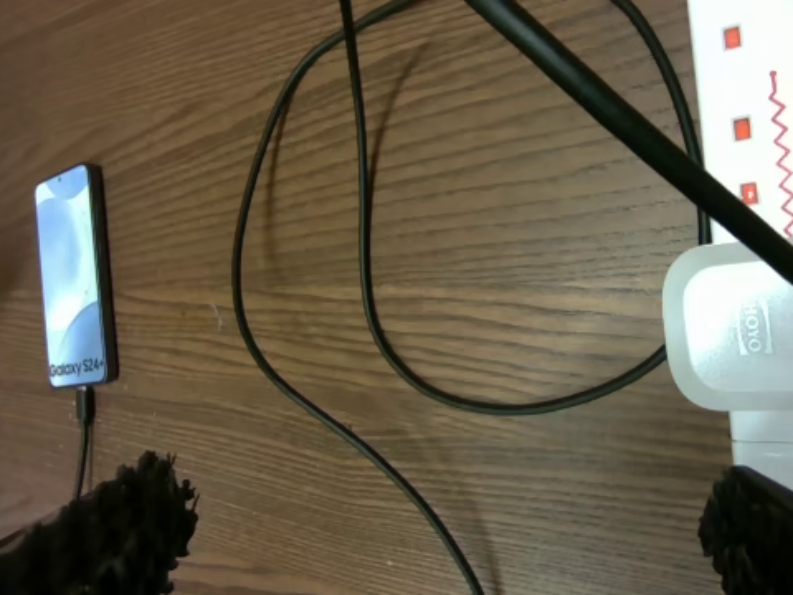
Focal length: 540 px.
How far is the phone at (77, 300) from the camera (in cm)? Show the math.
Physical span ≈ 15.7 cm
Opposite edges: (67, 170), (84, 384)
Span in pixels = √((84 - 67)² + (384 - 170)²) = 215 px
Distance from the camera = focal length · physical span / span in pixels = 540 · 15.7 / 215 = 39.4 cm
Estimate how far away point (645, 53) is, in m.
0.218
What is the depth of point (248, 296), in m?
0.320
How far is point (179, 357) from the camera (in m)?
0.348
